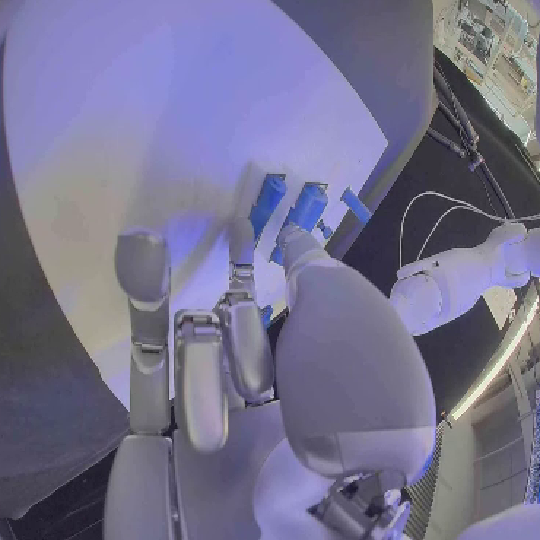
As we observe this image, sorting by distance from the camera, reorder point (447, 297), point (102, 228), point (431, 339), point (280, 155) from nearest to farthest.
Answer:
point (102, 228)
point (280, 155)
point (447, 297)
point (431, 339)

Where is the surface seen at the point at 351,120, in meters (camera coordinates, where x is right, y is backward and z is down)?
(0.070, -0.149, -0.107)

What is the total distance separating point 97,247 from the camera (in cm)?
6.8

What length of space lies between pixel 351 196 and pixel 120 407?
0.361 metres

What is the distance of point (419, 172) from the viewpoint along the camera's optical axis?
0.561 meters

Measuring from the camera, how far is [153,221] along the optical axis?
0.281ft

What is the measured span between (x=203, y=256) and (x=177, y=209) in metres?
0.043

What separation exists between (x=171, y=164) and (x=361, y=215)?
0.699 feet

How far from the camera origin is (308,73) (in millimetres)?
89

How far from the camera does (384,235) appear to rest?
2.257ft

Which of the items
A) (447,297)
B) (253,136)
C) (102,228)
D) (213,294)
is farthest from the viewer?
(447,297)

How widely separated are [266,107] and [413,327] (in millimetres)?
354

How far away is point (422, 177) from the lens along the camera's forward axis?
558 millimetres

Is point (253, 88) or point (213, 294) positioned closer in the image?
point (253, 88)

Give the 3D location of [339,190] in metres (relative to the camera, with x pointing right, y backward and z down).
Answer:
(0.087, -0.234, -0.081)

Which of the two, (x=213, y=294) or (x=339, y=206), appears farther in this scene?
(x=339, y=206)

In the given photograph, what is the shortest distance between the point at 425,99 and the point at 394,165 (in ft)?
0.526

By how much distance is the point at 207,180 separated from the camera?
0.095 m

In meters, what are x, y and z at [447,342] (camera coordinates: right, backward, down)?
(0.933, -0.754, 0.286)

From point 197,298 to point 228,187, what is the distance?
8.5cm

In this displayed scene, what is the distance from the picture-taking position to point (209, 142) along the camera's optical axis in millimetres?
81

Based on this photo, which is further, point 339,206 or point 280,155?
point 339,206

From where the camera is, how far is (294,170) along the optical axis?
141mm
